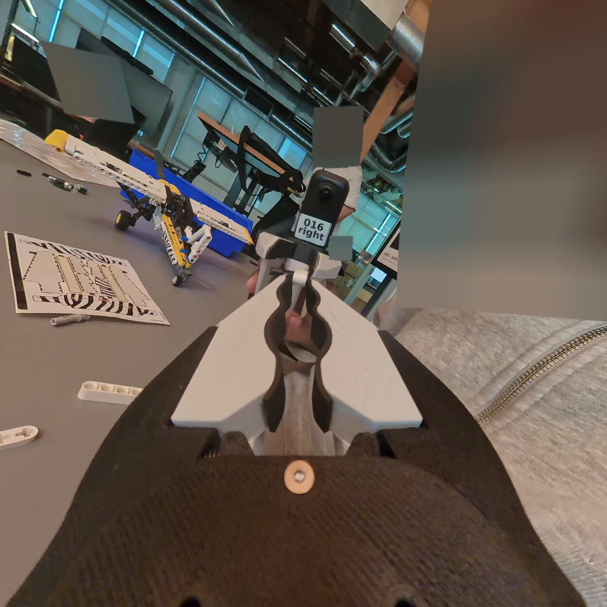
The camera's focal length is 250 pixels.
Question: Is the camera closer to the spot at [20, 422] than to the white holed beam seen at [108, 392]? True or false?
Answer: true

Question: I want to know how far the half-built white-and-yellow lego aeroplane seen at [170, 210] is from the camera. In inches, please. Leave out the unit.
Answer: 14.7

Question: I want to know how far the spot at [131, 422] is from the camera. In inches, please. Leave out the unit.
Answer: 2.5

